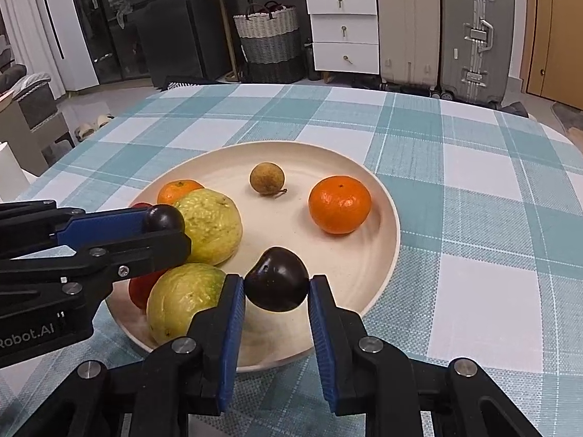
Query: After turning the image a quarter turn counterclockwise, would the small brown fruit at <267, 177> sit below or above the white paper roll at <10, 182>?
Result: Above
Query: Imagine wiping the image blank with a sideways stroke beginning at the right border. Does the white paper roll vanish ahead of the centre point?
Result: No
